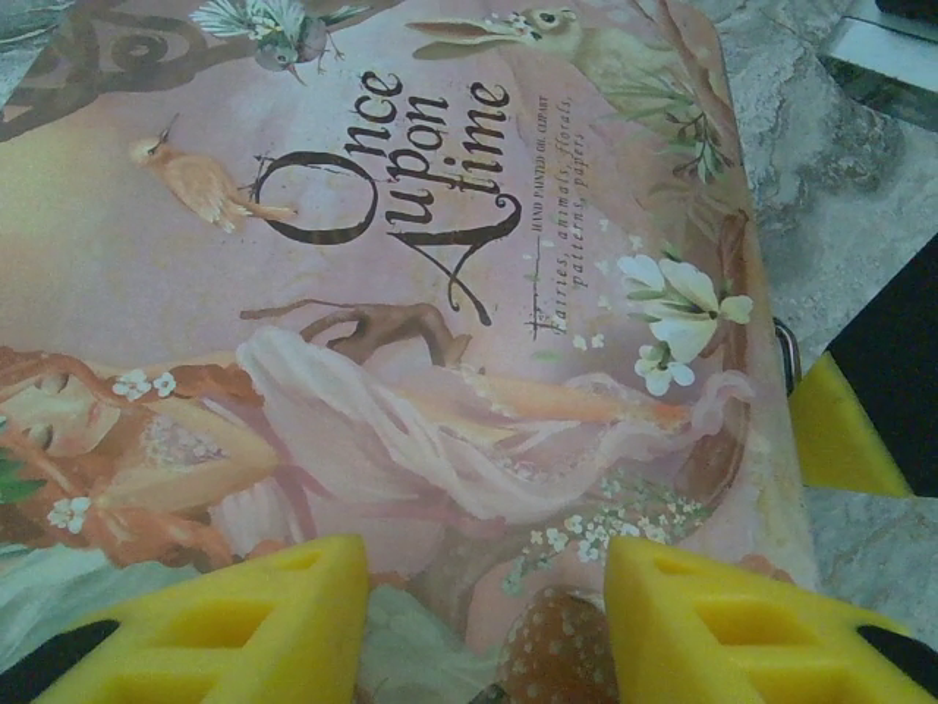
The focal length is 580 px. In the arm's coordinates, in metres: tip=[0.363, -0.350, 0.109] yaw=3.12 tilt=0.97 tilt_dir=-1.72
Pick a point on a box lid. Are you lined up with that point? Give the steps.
Box lid: pixel (441, 294)
Where the gripper would land if it went straight down: (477, 575)
Gap right in the picture ≈ -0.009 m
Gap up in the picture ≈ 0.056 m
Picture right, in the arm's axes = (cos(yaw), sin(yaw)) = (cos(3.12), sin(3.12)) = (-1.000, 0.022)
Picture up, in the arm's axes = (-sin(yaw), cos(yaw)) = (-0.022, -1.000)
Move = gap right × picture right + gap up × picture up = -0.009 × (-1.000, 0.022) + 0.056 × (-0.022, -1.000) = (0.008, -0.056) m
Target = tip + move = (0.363, -0.350) + (0.008, -0.056) = (0.371, -0.406) m
Distance to move = √(0.008² + (-0.056)²) = 0.057 m
Lined up (within 0.02 m)? 0.057 ≥ 0.02, so no
